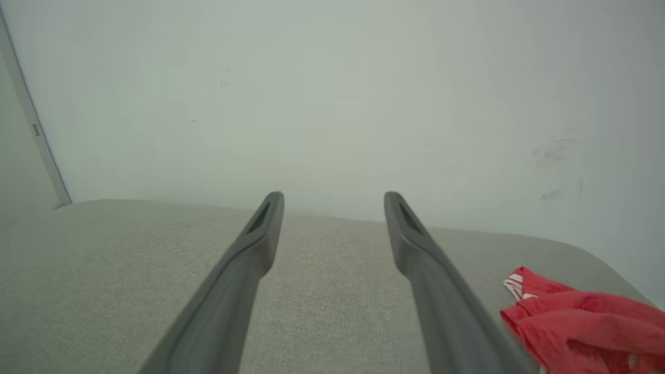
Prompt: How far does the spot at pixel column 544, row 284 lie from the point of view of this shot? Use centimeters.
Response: I'd say 28.7 centimeters.

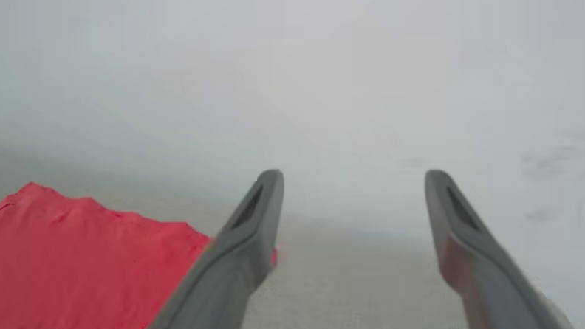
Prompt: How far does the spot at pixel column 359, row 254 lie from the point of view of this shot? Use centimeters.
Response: I'd say 45.3 centimeters.

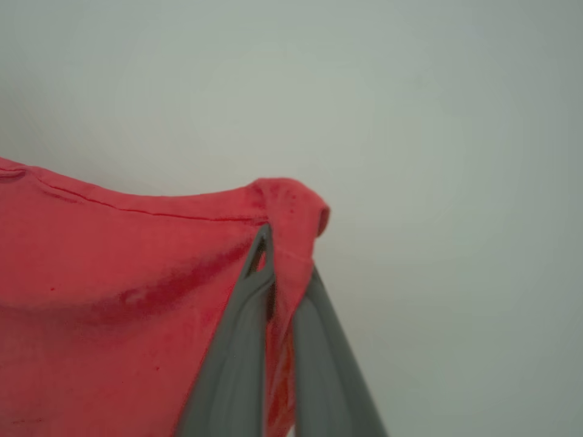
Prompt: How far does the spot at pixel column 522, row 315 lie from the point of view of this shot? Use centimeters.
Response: I'd say 26.5 centimeters.

